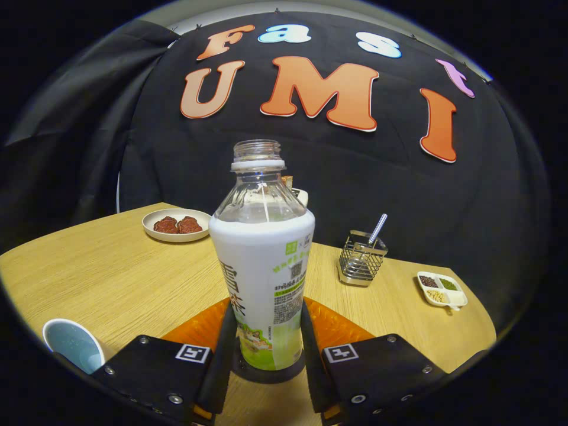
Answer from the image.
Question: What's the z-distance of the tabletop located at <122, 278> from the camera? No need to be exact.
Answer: approx. 0.18 metres

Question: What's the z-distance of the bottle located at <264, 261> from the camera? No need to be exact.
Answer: approx. 0.08 metres

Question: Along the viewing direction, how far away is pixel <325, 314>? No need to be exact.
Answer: approx. 0.11 metres

